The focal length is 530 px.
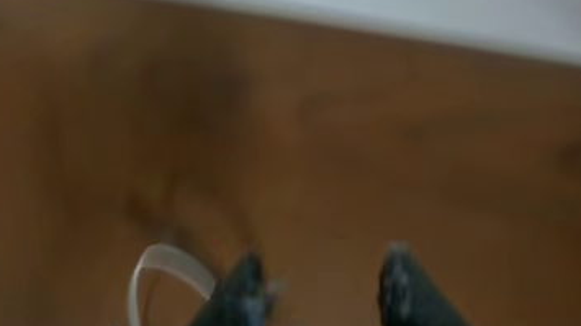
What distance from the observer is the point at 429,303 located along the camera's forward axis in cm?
7.4

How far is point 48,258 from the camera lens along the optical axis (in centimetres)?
56.6

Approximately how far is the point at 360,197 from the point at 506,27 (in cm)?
20.8

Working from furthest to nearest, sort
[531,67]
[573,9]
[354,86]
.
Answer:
1. [354,86]
2. [531,67]
3. [573,9]

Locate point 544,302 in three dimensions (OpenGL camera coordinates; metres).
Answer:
(0.195, -0.106, -0.410)

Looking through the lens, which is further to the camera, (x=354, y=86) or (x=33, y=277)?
(x=33, y=277)

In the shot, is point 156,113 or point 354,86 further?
point 156,113

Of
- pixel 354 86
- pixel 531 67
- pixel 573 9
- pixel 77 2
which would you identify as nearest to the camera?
pixel 573 9

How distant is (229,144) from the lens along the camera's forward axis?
1.777 feet

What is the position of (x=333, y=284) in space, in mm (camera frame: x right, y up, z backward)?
(37, -103, -466)

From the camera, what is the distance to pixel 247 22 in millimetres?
585

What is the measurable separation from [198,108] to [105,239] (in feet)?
0.531

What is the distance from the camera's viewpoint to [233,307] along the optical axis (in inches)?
2.95

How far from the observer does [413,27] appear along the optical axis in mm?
519

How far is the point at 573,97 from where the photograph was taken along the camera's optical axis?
448 millimetres

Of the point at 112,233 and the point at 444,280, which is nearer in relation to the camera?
the point at 444,280

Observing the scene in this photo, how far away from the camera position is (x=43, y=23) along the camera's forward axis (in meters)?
0.689

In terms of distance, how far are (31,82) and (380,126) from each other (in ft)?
1.441

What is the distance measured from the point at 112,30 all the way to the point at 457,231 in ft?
1.527

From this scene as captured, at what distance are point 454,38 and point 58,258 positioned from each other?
455 millimetres

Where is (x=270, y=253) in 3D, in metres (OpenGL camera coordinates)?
(-0.017, -0.080, -0.491)

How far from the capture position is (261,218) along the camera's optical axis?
0.506 metres

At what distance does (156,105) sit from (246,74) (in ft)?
0.354
